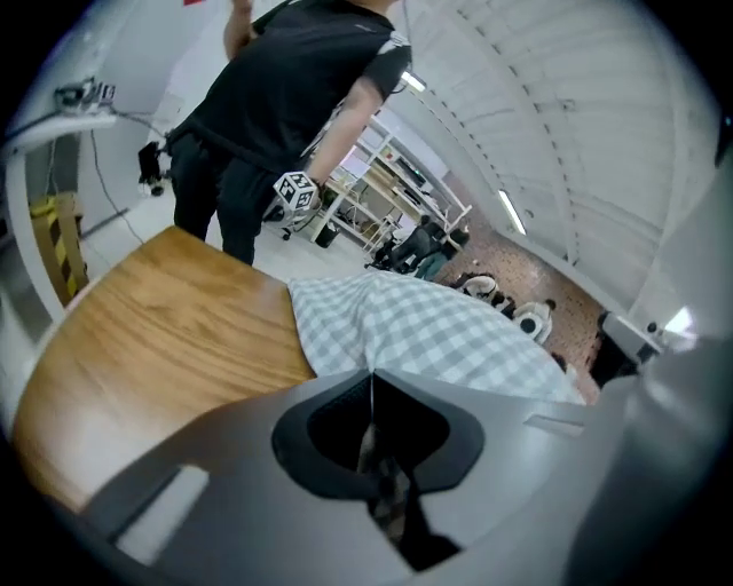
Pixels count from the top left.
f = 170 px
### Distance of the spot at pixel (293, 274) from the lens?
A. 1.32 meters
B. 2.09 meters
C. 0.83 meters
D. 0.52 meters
A

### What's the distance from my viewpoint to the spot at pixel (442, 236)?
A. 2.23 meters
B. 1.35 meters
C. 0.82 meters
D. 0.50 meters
A

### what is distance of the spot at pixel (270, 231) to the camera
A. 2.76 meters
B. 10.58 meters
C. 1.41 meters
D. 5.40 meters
C

